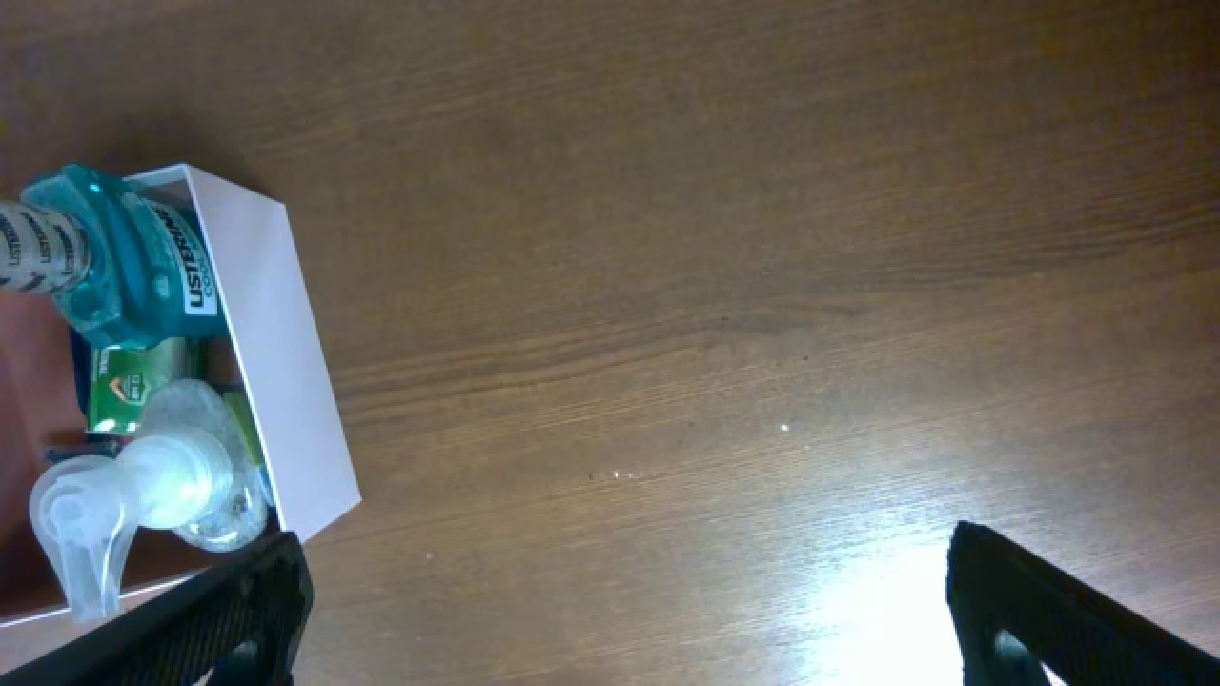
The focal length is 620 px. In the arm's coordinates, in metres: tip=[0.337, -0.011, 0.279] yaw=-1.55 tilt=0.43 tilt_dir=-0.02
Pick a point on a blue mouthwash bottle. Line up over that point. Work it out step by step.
Blue mouthwash bottle: pixel (103, 248)
Going straight down, the gripper lands at: (596, 399)
Error right in the picture ≈ -0.198 m
Error up in the picture ≈ 0.071 m
Picture right, in the arm's axes = (cos(yaw), sin(yaw)) = (cos(-1.55), sin(-1.55)) = (0.021, -1.000)
Picture up, in the arm's axes = (-sin(yaw), cos(yaw)) = (1.000, 0.021)
Move = error right · picture right + error up · picture up = -0.198 · (0.021, -1.000) + 0.071 · (1.000, 0.021) = (0.067, 0.199) m
Goal = tip + move = (0.337, -0.011) + (0.067, 0.199) = (0.404, 0.188) m
Length of the move = √(0.067² + 0.199²) = 0.210 m
Already lined up (within 0.02 m)? 0.210 ≥ 0.02, so no
